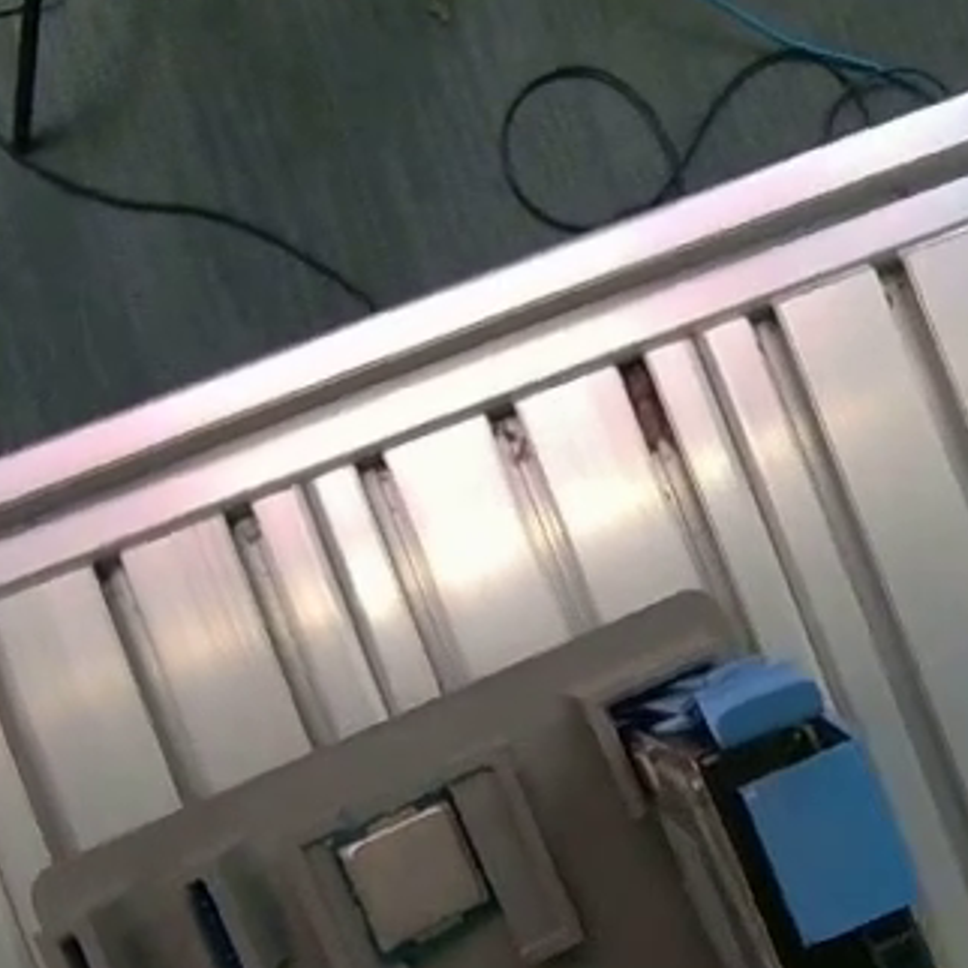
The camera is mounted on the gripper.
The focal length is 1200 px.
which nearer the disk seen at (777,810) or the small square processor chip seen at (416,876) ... The disk.
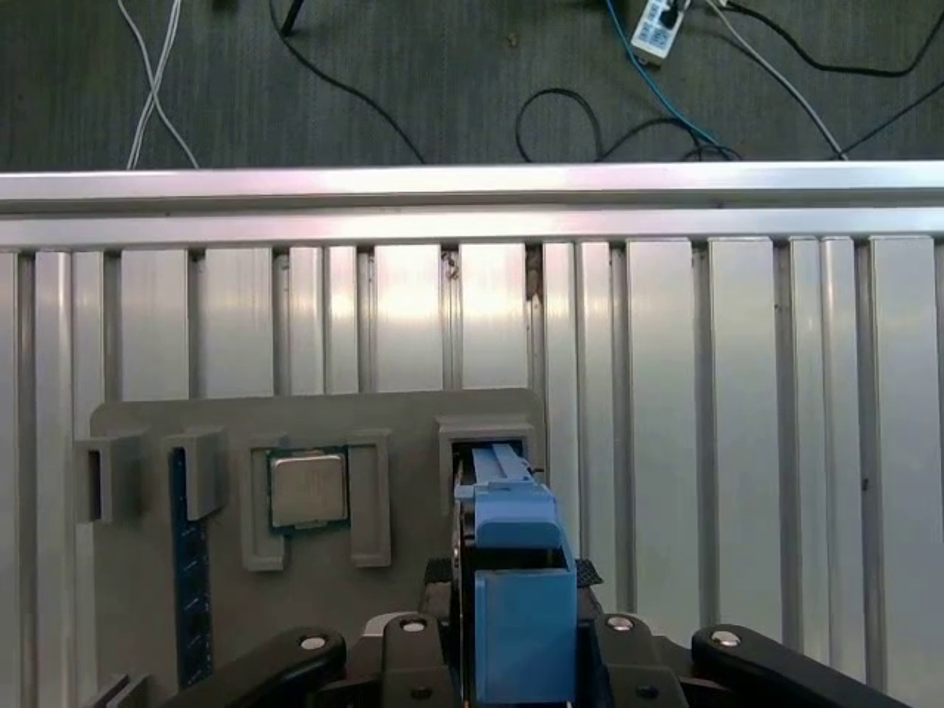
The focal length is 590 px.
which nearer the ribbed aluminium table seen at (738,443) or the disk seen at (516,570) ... The disk.
